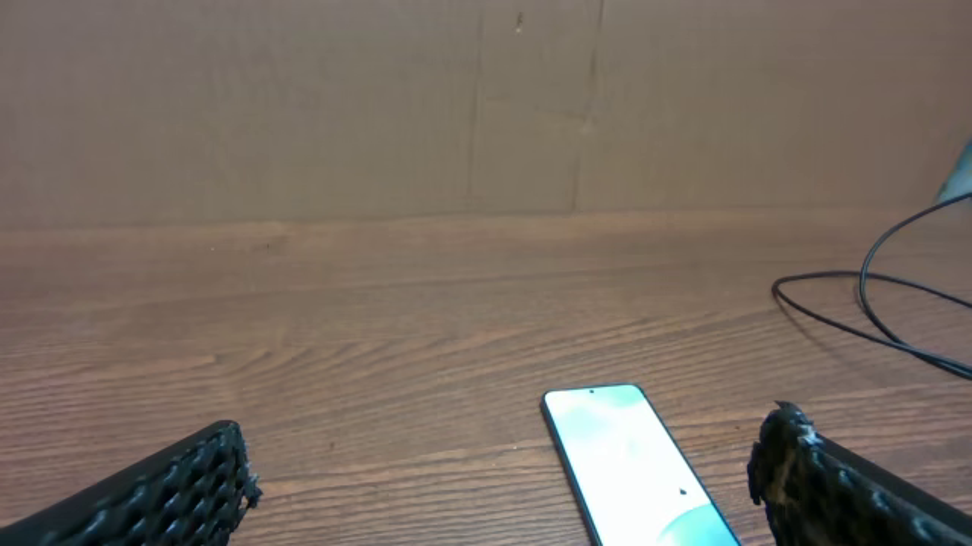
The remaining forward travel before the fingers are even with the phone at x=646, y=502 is 5 inches.
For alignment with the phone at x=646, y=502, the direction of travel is right.
